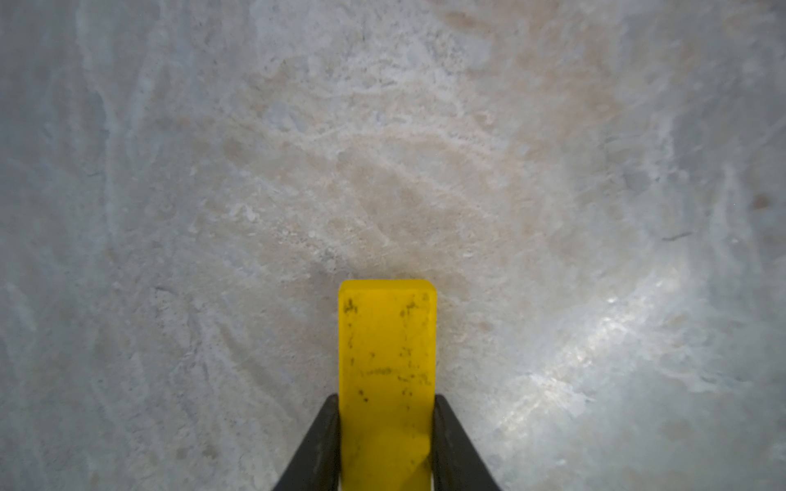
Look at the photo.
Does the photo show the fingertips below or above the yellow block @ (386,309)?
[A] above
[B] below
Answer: [B] below
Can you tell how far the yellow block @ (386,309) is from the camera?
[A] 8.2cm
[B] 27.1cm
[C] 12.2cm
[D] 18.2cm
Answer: [A] 8.2cm
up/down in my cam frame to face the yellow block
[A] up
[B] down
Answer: [A] up
